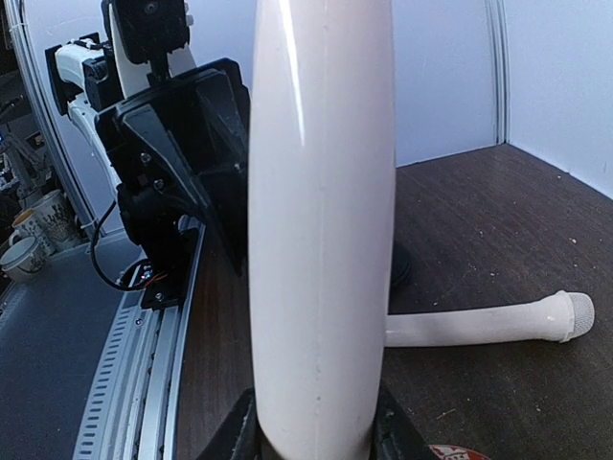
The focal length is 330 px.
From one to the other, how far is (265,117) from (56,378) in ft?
1.554

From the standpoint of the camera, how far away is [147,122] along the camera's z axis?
0.154 meters

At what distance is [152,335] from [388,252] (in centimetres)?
39.3

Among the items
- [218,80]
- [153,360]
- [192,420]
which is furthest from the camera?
[153,360]

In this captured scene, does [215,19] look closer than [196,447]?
No

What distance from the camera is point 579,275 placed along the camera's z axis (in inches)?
11.76

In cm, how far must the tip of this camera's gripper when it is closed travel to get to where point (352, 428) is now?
2.9

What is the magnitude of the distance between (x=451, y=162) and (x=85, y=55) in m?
0.661

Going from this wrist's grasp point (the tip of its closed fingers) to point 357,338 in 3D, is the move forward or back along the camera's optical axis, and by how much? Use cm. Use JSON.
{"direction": "back", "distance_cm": 2.9}

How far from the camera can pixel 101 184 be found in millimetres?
608

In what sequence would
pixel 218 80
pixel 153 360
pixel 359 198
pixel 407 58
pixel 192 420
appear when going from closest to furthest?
pixel 359 198 < pixel 218 80 < pixel 192 420 < pixel 153 360 < pixel 407 58

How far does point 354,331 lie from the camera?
63mm

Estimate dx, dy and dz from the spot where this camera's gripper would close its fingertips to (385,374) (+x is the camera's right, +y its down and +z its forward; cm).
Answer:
(6.7, 8.0, 18.1)

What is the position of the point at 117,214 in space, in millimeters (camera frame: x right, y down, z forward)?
(-434, -30, 641)

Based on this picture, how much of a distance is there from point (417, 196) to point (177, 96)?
1.457 feet

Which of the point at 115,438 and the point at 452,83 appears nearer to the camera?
the point at 115,438

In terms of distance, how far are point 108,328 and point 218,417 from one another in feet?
0.784

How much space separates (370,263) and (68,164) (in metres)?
0.752

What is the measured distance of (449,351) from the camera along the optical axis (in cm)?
27.5

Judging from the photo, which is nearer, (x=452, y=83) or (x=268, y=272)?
(x=268, y=272)

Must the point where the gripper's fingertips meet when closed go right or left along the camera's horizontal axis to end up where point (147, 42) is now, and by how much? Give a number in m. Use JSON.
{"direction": "left", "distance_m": 0.091}

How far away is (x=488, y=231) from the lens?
41.2cm

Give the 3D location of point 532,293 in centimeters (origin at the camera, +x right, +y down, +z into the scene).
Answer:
(24.8, 7.4, 30.2)

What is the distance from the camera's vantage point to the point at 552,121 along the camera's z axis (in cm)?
53.4

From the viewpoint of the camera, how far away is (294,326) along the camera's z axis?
6.2 centimetres

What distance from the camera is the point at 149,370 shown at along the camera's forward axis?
0.318 m

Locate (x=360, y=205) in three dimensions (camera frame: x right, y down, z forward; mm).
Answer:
(9, -4, 60)
